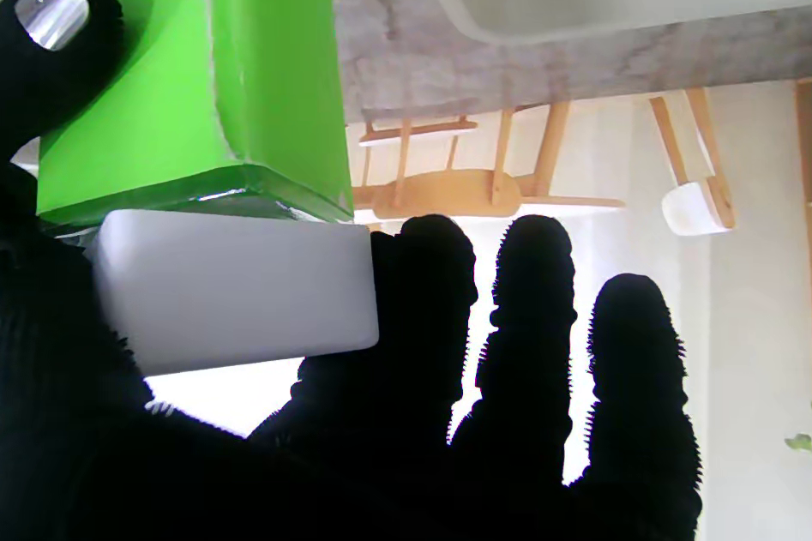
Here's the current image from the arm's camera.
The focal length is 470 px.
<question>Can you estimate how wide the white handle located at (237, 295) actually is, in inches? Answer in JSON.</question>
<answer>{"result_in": 1.0}</answer>
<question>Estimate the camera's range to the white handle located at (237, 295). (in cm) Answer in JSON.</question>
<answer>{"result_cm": 8.2}</answer>
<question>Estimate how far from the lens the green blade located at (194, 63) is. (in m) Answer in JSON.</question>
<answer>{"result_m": 0.096}</answer>
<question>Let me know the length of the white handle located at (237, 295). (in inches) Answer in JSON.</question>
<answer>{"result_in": 1.9}</answer>
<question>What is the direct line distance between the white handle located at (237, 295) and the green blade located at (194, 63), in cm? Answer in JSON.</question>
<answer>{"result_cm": 5.0}</answer>
